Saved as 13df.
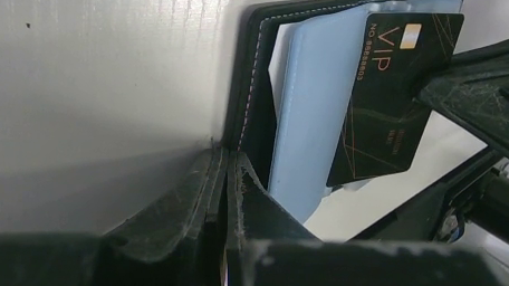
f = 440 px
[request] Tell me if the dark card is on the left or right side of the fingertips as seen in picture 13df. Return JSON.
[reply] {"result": "right"}
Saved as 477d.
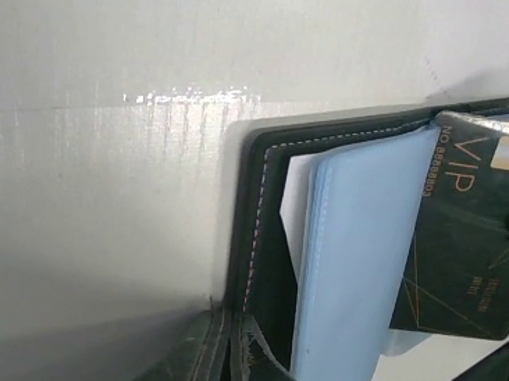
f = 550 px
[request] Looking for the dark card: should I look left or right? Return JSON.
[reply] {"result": "right"}
